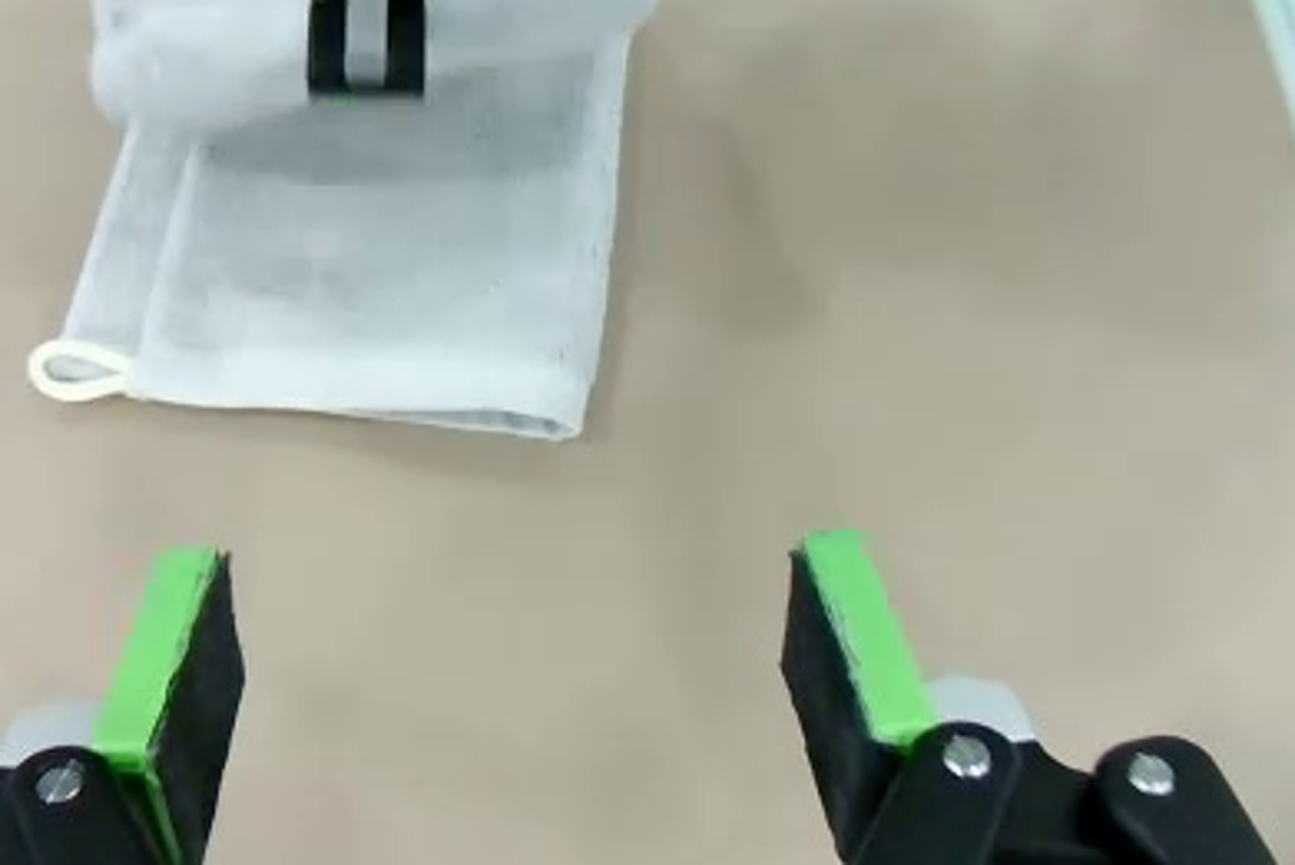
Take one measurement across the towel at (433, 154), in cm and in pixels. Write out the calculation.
Actual size ≈ 18.8 cm
Endpoints: (128, 131), (617, 169)
Size in pixels = sqrt((617 - 128)^2 + (169 - 131)^2) = 490 px
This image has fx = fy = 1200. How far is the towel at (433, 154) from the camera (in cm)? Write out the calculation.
Distance = focal length * actual size / size in pixels = 1200 * 18.8 / 490 = 46.0 cm
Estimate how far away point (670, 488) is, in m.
0.38
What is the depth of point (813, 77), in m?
0.45
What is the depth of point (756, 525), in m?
0.37
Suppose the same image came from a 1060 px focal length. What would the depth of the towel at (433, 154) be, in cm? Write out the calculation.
Distance = focal length * actual size / size in pixels = 1060 * 18.8 / 490 = 40.7 cm
